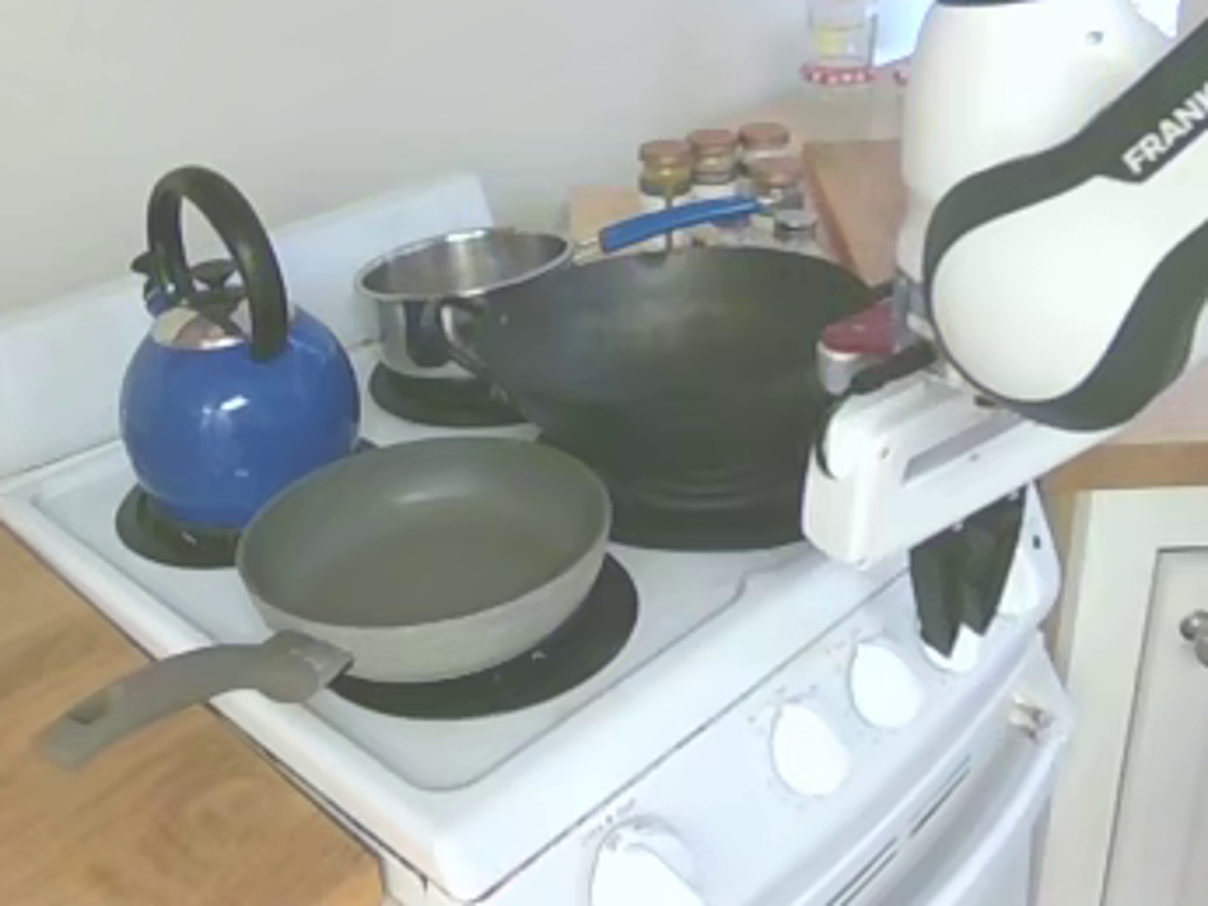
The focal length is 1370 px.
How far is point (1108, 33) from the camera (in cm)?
53.3
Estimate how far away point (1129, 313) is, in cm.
44.3
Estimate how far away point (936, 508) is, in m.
0.642
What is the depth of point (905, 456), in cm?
61.8
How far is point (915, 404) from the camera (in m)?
0.612
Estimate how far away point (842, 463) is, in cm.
61.2
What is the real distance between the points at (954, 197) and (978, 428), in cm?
18.6
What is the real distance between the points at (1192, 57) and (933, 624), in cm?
39.6
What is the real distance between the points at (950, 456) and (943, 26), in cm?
19.9
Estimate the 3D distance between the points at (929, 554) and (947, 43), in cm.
27.0
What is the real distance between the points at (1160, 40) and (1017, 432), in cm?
20.5
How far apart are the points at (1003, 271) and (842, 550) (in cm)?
20.1
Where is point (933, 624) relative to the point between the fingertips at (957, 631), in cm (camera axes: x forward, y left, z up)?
-0.3, 1.4, 0.4
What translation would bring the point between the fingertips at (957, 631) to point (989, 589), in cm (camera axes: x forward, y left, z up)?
-2.0, -0.9, 2.7
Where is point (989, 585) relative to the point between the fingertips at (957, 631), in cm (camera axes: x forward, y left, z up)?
-2.2, -0.9, 2.9
